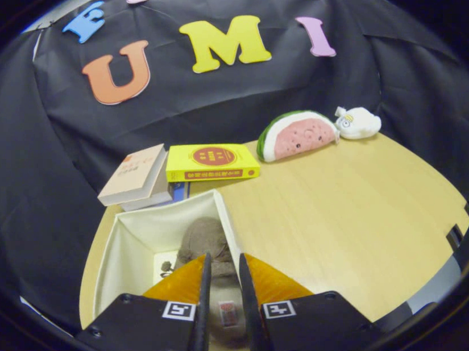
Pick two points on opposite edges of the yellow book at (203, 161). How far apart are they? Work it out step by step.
Physical size ≈ 26.7 cm
Edges: (166, 164), (256, 159)
Apparent size = √((256 - 166)² + (164 - 159)²) = 90 px
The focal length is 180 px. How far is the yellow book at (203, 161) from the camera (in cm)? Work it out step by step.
Depth = focal length · physical size / apparent size = 180 · 26.7 / 90 = 53.4 cm
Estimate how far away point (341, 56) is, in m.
0.642
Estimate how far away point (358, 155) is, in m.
0.543
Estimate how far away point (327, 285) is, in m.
0.215
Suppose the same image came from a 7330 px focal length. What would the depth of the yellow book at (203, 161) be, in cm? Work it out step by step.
Depth = focal length · physical size / apparent size = 7330 · 26.7 / 90 = 2174.6 cm
